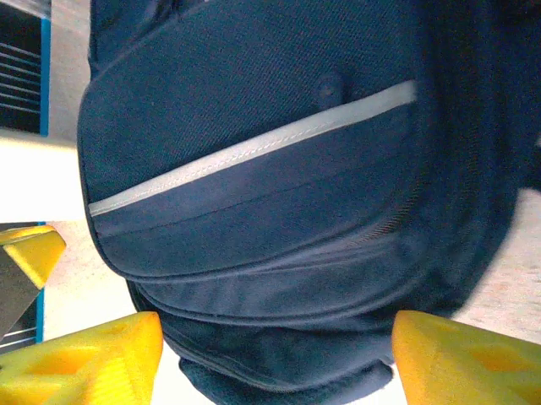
Operator: The spot at (407, 235) is it farther from camera than the spot at (268, 107)? Return JSON.
Robot: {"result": false}
Operator: Is the spot at (374, 103) farther from the camera than the spot at (195, 218)? Return JSON.
Robot: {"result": false}
Operator: Which is closer to the camera if you compare the spot at (202, 227) and the spot at (370, 301)? Return JSON.
Robot: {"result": "spot at (370, 301)"}
Operator: how far is the spot at (407, 235) from the spot at (374, 103) in real life
Use inches. Return JSON.
Robot: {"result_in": 2.3}
Operator: How far away from the viewer does the spot at (505, 33) sit, in inches? Return JSON.
Robot: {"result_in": 5.5}
